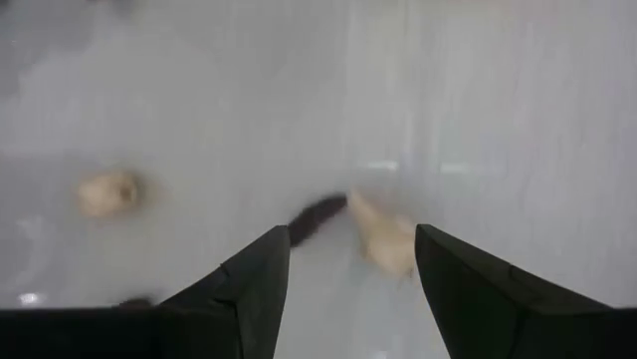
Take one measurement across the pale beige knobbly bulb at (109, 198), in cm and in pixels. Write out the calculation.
Real size ≈ 3.3 cm
Edge pixels: (101, 174), (114, 213)
Size in pixels = √((114 − 101)² + (213 − 174)²) = 41 px
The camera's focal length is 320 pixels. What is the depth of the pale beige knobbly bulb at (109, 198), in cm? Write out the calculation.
Depth = focal length × real size / size in pixels = 320 × 3.3 / 41 = 25.8 cm
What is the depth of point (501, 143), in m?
0.237
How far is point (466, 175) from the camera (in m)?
0.240
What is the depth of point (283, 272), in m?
0.103
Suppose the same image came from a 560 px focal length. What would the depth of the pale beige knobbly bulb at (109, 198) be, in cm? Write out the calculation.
Depth = focal length × real size / size in pixels = 560 × 3.3 / 41 = 45.1 cm
